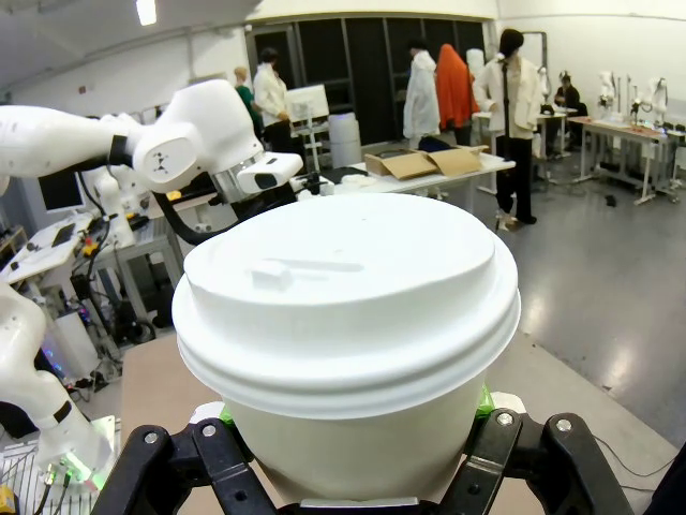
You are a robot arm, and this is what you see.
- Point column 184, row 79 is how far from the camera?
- About 5.21 m.
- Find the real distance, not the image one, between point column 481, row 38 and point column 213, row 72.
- About 5.31 m.
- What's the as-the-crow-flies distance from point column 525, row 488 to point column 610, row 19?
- About 6.89 m.
